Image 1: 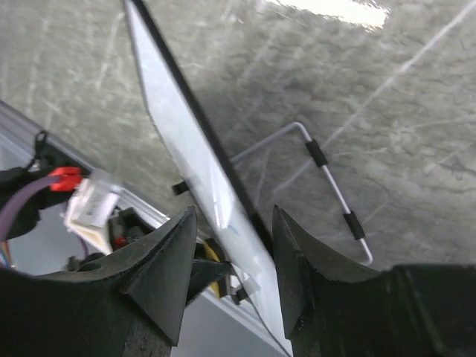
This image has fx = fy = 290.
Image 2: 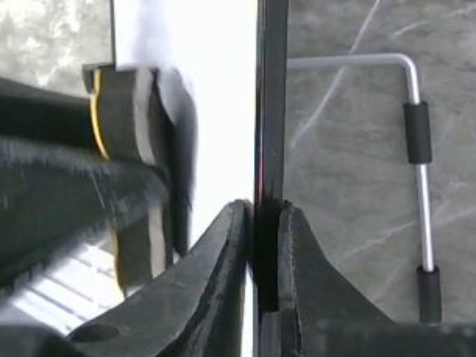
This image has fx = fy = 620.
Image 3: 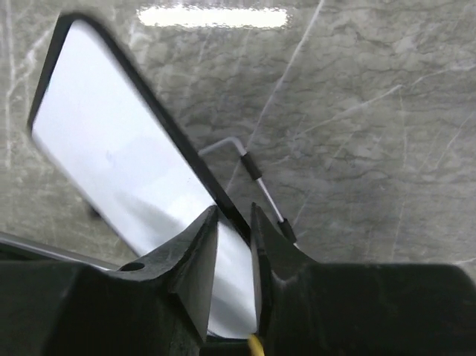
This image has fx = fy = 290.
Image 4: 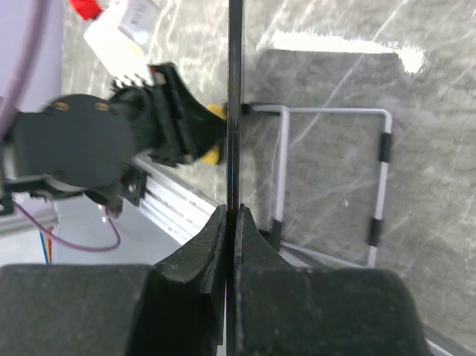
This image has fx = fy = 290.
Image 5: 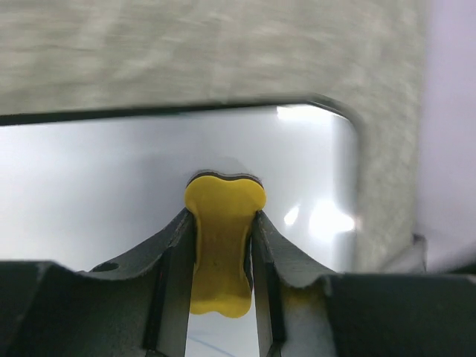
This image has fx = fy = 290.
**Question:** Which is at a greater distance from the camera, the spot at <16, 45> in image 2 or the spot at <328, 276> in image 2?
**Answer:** spot at <16, 45> in image 2

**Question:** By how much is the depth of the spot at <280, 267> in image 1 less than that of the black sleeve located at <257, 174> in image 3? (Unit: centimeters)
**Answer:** 17.3

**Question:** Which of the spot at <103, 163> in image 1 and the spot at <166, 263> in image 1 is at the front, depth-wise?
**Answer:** spot at <166, 263> in image 1

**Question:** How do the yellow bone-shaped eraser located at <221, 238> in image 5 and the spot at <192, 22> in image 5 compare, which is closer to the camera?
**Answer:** yellow bone-shaped eraser located at <221, 238> in image 5

